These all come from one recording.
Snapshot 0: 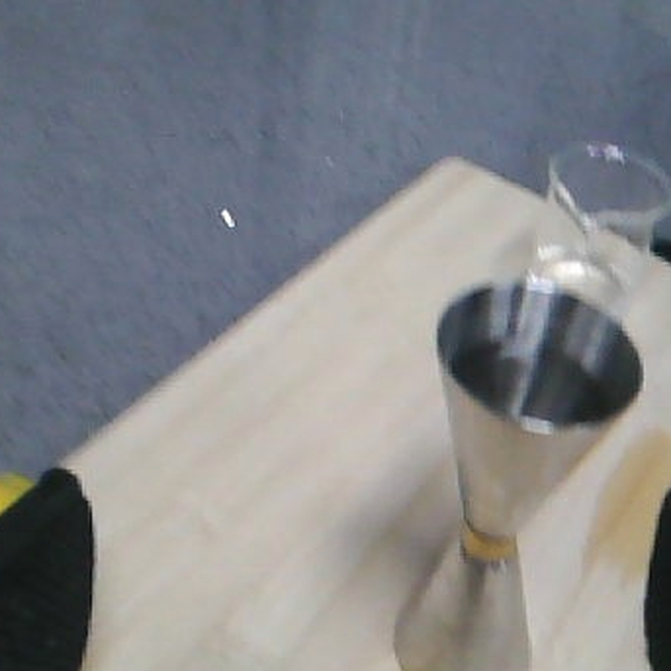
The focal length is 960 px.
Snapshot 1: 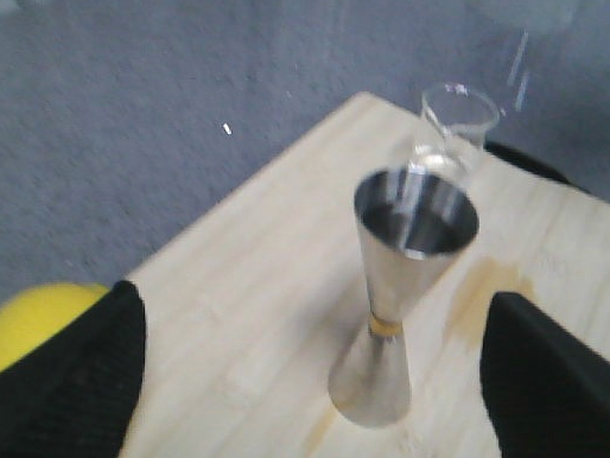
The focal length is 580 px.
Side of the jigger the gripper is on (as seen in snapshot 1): left
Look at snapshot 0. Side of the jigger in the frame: right.
